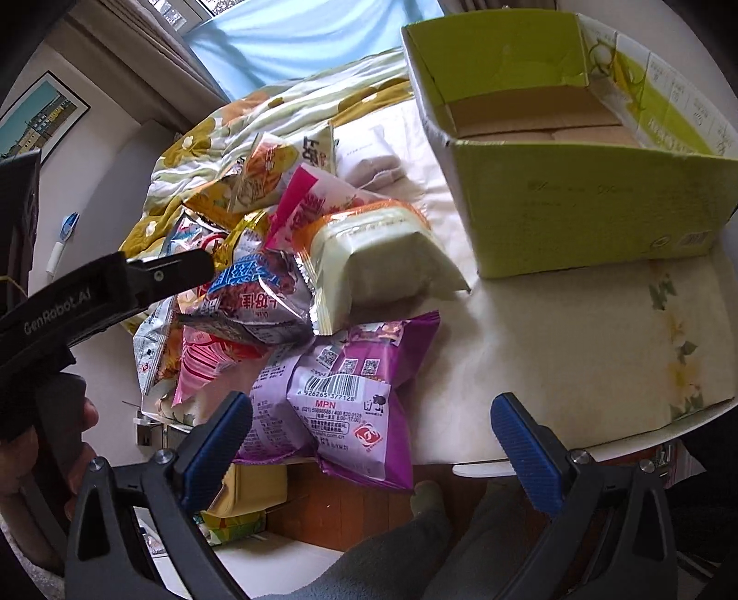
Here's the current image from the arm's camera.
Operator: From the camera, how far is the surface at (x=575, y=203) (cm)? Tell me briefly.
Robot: From the lens, the surface at (x=575, y=203) is about 10 cm away.
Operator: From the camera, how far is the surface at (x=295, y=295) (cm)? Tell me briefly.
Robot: From the lens, the surface at (x=295, y=295) is about 19 cm away.
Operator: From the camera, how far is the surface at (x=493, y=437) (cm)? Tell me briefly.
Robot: From the lens, the surface at (x=493, y=437) is about 15 cm away.
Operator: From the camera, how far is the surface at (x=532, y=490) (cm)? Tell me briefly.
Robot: From the lens, the surface at (x=532, y=490) is about 7 cm away.
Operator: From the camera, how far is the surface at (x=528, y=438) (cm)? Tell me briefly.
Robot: From the lens, the surface at (x=528, y=438) is about 8 cm away.
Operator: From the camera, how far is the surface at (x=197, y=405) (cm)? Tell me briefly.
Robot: From the lens, the surface at (x=197, y=405) is about 24 cm away.
